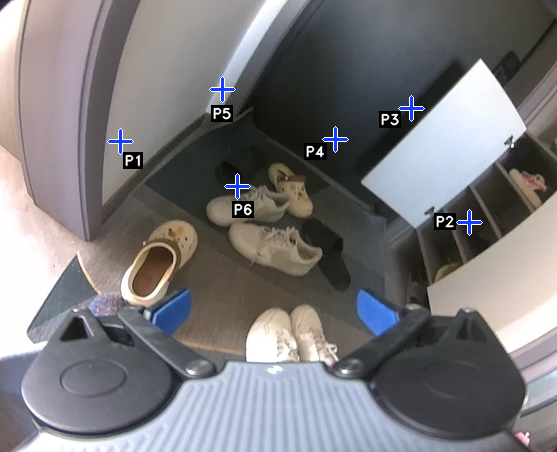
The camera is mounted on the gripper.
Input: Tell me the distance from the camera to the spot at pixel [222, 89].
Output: I'd estimate 88.7 cm.
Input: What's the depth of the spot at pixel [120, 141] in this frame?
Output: The depth is 44.9 cm.
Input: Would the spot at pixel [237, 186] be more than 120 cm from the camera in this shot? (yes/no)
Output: No
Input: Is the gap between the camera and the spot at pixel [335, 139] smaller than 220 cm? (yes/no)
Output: Yes
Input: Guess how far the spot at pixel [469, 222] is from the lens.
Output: Estimated at 101.2 cm.
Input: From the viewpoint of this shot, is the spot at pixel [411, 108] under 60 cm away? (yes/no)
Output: No
